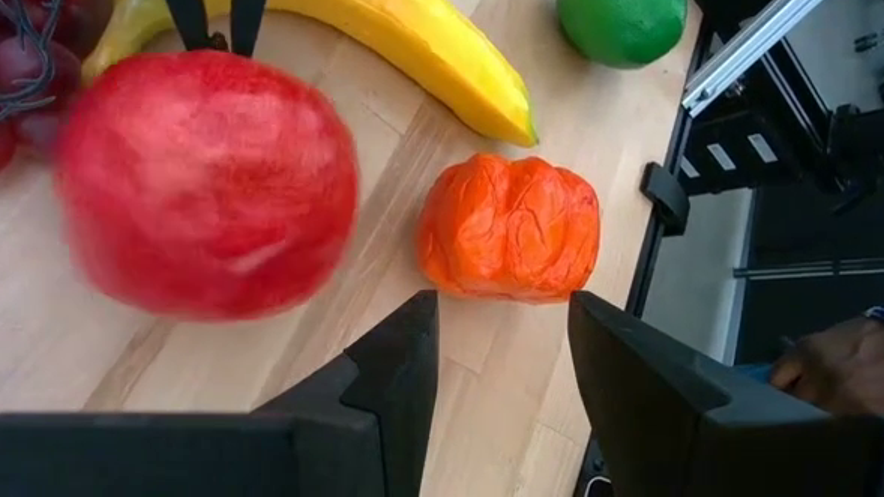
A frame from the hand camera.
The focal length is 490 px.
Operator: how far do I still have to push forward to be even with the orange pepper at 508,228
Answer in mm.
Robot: roughly 70 millimeters
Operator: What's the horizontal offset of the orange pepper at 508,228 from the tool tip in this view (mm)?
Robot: 8 millimeters to the right
